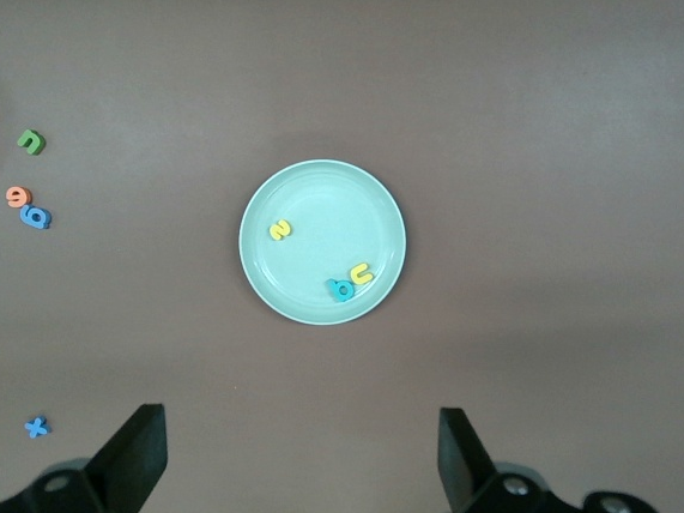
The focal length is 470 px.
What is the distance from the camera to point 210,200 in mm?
573

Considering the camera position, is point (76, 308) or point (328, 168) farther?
point (76, 308)

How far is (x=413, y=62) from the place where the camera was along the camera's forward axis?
21.59 inches

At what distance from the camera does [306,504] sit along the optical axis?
633 mm

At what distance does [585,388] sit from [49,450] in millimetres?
720

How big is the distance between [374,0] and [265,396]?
510mm

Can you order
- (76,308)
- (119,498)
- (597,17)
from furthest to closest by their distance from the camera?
(76,308) > (597,17) > (119,498)

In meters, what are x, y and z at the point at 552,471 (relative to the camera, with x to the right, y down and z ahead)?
(0.283, 0.289, 0.624)

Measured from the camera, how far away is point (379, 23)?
1.779 feet

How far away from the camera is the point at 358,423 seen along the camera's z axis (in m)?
0.615

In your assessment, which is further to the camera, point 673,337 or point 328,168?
point 673,337

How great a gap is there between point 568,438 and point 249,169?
0.543 meters

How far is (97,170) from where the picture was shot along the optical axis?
568 mm

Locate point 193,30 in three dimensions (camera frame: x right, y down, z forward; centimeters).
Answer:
(-17.7, -27.0, 54.4)

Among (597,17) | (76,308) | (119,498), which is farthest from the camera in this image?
(76,308)

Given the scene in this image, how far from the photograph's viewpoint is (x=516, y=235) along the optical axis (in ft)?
1.897

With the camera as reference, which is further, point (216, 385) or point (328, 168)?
point (216, 385)

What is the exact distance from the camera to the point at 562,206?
0.573 meters

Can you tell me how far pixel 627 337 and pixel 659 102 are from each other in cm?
29.3

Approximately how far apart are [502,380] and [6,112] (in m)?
0.709

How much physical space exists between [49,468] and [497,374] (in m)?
0.617

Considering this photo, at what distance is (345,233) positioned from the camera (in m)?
0.571

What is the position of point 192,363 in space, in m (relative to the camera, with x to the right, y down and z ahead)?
(-0.196, 0.140, 0.605)
